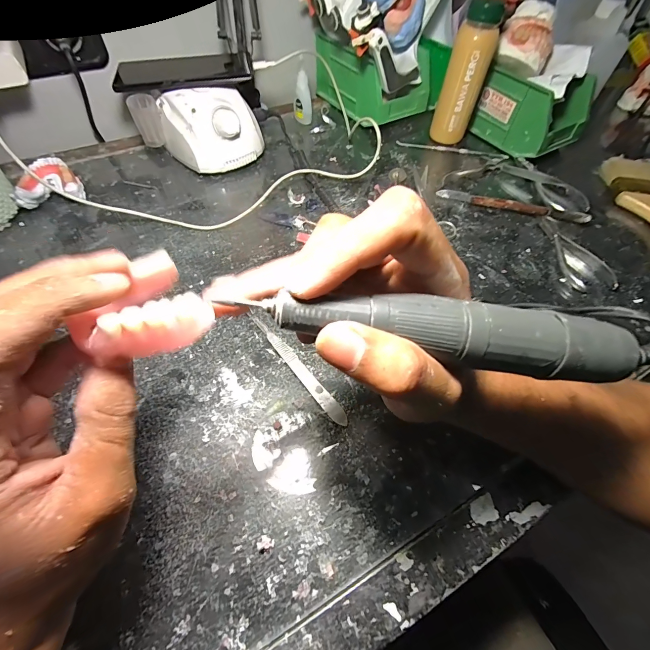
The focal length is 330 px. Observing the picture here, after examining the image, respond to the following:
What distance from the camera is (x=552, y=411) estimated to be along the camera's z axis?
18.8 cm

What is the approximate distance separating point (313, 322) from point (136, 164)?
0.455 m

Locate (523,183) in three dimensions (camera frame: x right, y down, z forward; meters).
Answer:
(0.266, -0.190, 0.448)

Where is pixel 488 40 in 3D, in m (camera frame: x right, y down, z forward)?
(0.196, -0.340, 0.399)

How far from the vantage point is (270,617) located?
0.193 m

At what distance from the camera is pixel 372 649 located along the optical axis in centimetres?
18.8

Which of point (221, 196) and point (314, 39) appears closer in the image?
point (221, 196)

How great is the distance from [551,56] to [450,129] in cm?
15.5

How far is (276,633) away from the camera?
0.624ft

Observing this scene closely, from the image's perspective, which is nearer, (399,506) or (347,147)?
(399,506)

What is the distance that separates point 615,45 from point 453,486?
0.702 meters

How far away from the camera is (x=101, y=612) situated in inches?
7.60

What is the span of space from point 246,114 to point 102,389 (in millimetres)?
413

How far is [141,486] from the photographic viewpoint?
22.7 cm

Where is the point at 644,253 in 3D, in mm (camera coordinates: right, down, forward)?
(362, -81, 377)

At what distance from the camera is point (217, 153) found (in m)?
0.411

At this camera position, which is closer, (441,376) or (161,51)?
(441,376)

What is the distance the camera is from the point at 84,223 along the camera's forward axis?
1.245ft

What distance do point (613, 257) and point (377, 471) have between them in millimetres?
366

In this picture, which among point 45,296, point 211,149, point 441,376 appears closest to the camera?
point 45,296

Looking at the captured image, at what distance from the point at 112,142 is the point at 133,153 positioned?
40mm

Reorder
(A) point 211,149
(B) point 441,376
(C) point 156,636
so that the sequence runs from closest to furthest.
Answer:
(B) point 441,376 → (C) point 156,636 → (A) point 211,149

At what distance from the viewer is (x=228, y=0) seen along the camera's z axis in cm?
39.4
